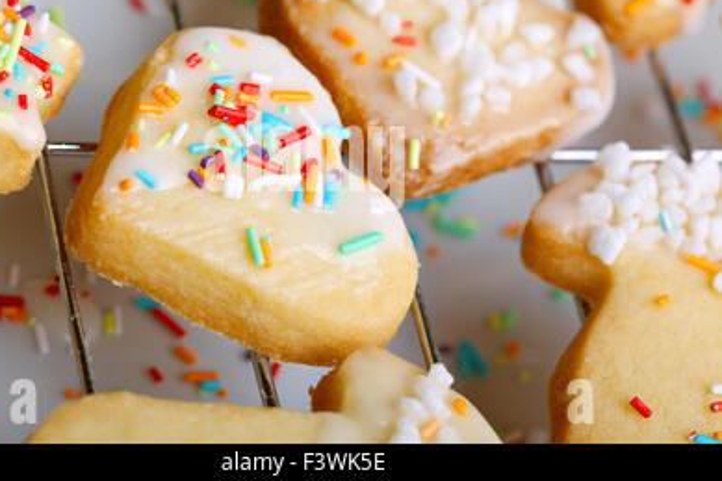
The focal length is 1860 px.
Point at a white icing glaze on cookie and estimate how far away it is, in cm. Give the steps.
Pixel: (242, 143)
Endpoints: (149, 88), (405, 233)
Apparent size = √((405 - 149)² + (233 - 88)²) = 294 px
Real size ≈ 4.3 cm
Distance = focal length × real size / apparent size = 1860 × 4.3 / 294 = 27.2 cm
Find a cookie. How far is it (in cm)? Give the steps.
Pixel: (335, 420)
Endpoints: (38, 428), (472, 405)
Apparent size = √((472 - 38)² + (428 - 405)²) = 435 px
Real size ≈ 6.0 cm
Distance = focal length × real size / apparent size = 1860 × 6.0 / 435 = 25.7 cm
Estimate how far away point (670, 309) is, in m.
0.280
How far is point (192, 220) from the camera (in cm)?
26.5
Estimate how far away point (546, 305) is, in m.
0.325
